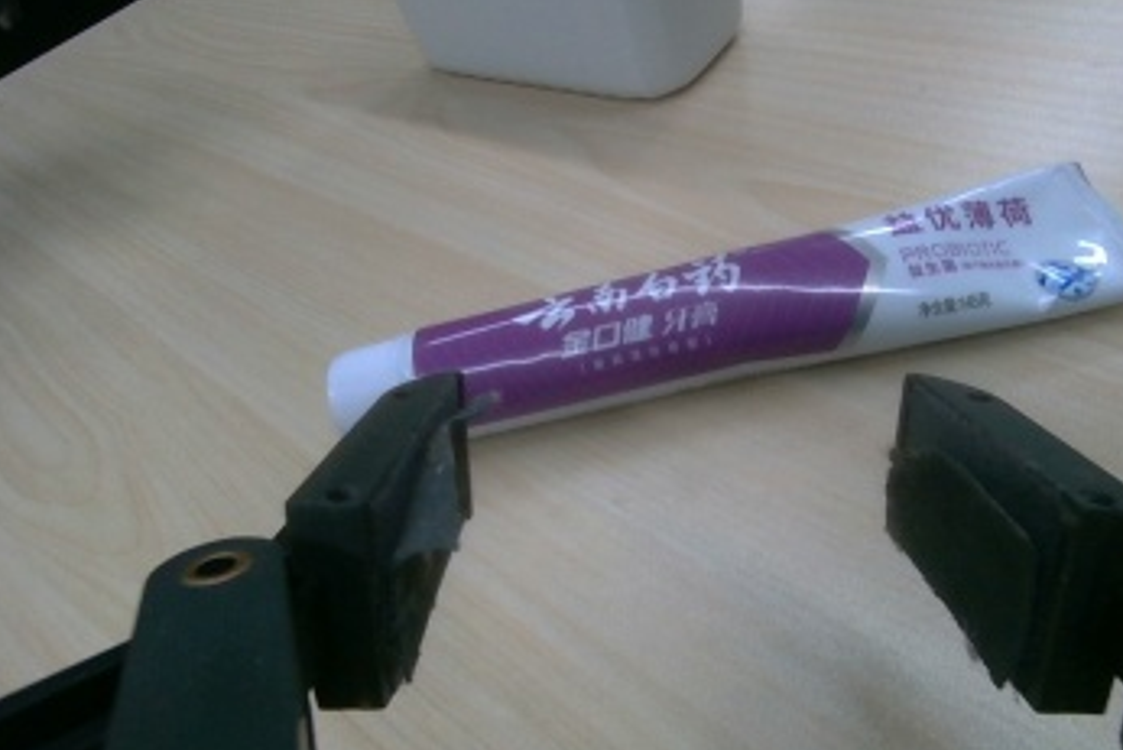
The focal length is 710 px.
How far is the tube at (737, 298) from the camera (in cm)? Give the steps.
Physical size: about 2.9 cm
Endpoints: (729, 255), (753, 372)
Apparent size = sqrt((753 - 729)^2 + (372 - 255)^2) = 119 px
Distance from the camera = focal length * physical size / apparent size = 710 * 2.9 / 119 = 17.3 cm
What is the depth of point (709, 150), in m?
0.244
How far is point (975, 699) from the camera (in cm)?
12.7
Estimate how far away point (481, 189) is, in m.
0.260
